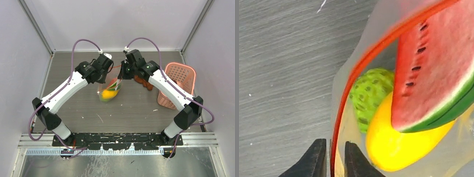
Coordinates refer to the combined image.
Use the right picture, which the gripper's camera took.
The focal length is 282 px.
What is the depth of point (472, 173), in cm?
36.8
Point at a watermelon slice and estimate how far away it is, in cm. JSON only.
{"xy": [441, 57], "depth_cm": 20.1}
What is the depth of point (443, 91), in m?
0.192
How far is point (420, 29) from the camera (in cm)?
21.4
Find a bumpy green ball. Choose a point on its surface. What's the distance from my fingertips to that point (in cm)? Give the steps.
Where the fingertips would meet: at (333, 145), depth ≈ 14.9 cm
Bumpy green ball: at (368, 89), depth ≈ 28.6 cm
Forward = object depth - fingertip depth = 28.6 - 14.9 = 13.7 cm
Right of the fingertips ≈ 3.4 cm
Down from the fingertips ≈ -4.1 cm
Distance = sqrt(forward^2 + right^2 + down^2) = sqrt(13.7^2 + 3.4^2 + (-4.1)^2) = 14.7 cm
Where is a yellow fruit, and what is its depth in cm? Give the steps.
Location: (395, 144)
Opposite edges: (370, 123), (430, 150)
Apparent size = sqrt((430 - 370)^2 + (150 - 123)^2) = 66 px
Actual size ≈ 6.1 cm
Distance = focal length * actual size / apparent size = 282 * 6.1 / 66 = 26.1 cm
